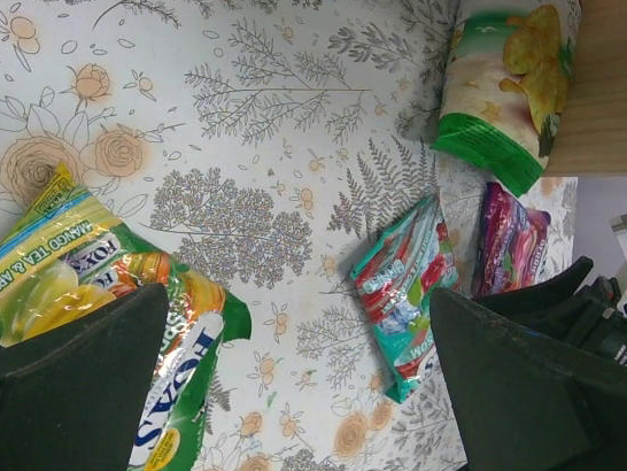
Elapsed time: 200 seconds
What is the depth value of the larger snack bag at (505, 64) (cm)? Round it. approximately 40 cm
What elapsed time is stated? 200 seconds.
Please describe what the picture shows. Several colourful packets of snacks and sweets lie on a pale surface with a floral and leaf pattern, with dark gripper fingers in the foreground and a wooden object at the upper right.
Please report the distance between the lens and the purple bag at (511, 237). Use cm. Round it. approximately 51 cm
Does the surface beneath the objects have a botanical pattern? Yes, it does.
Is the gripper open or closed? The gripper is open.
